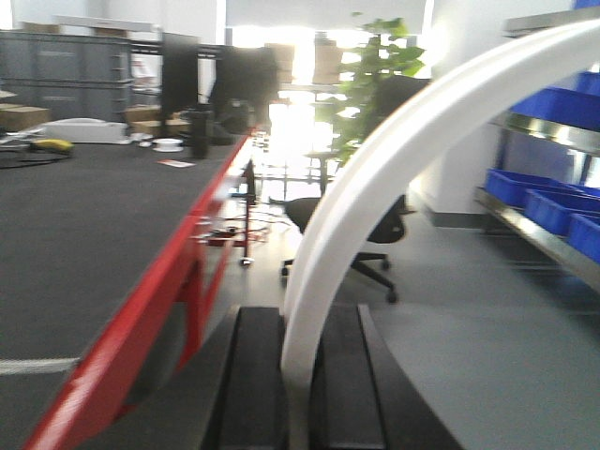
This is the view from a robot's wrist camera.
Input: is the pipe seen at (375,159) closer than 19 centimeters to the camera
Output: Yes.
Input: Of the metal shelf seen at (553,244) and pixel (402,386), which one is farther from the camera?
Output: The farther one is the metal shelf seen at (553,244).
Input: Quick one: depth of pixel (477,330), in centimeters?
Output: Depth: 212.3 centimeters.
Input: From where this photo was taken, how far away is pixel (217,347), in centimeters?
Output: Around 9.6 centimeters.
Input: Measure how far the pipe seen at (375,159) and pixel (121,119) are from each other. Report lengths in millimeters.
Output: Roughly 2485 millimeters.
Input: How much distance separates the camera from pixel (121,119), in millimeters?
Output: Its depth is about 2392 millimeters.
